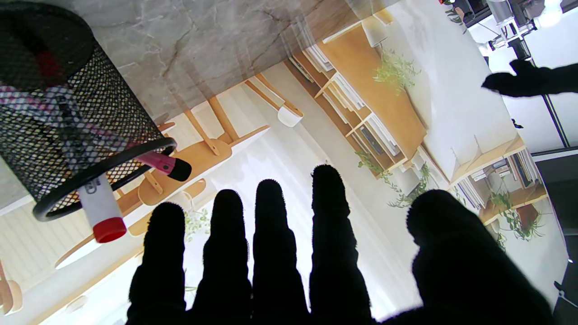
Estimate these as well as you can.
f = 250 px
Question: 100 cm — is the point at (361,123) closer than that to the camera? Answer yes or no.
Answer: Yes

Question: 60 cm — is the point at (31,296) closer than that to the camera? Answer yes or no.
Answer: Yes

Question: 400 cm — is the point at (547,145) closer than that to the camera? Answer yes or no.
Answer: Yes

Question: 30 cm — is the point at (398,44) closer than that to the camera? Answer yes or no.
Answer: No

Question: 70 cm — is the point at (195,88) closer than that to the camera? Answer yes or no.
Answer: Yes

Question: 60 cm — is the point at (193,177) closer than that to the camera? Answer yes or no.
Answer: Yes

